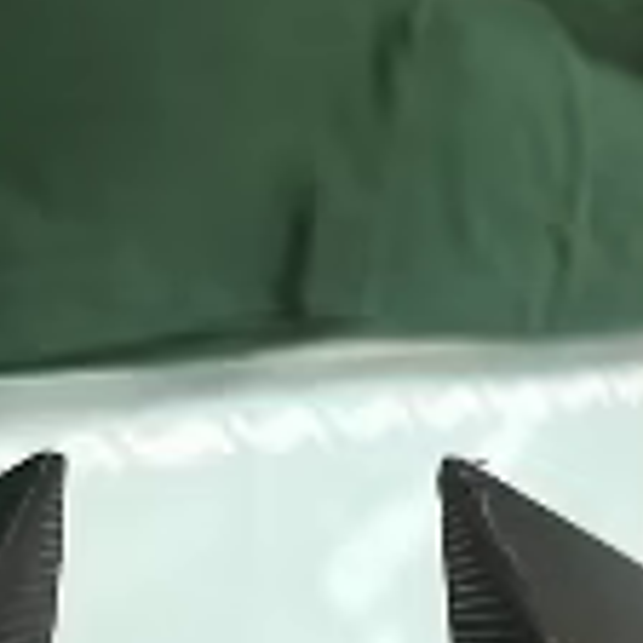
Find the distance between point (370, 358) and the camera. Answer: ~379mm
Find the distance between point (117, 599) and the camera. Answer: ~321mm
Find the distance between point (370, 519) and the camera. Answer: ~384mm
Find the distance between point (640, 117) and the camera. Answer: ~457mm
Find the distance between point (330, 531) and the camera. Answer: ~372mm
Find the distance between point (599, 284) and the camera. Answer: ~451mm
